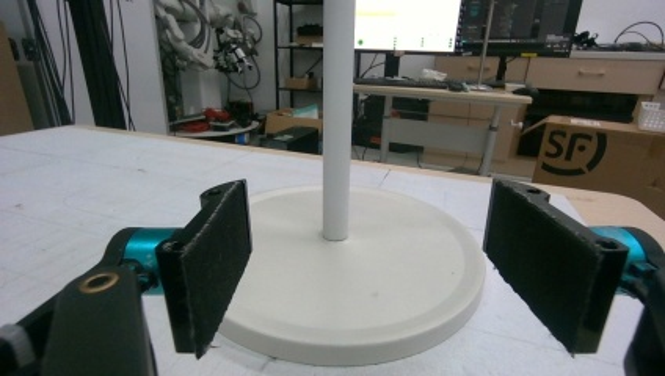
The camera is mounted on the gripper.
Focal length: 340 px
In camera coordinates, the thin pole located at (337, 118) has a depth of 21 centimetres.
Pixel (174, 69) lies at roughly 279 centimetres from the camera.
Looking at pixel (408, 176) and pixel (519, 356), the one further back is pixel (408, 176).
